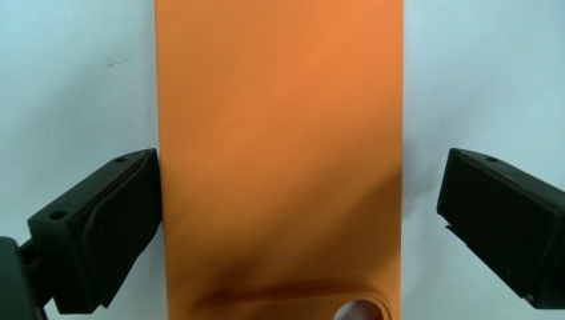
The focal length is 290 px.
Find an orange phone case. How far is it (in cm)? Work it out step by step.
Location: (279, 70)
Opposite edges: (161, 159), (400, 159)
Size in the image = 400 - 161 = 239 px
Physical size: about 6.7 cm
Distance from the camera = focal length * physical size / size in the image = 290 * 6.7 / 239 = 8.1 cm
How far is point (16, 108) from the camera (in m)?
0.089
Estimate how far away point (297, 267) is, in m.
0.083
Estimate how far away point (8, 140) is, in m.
0.089
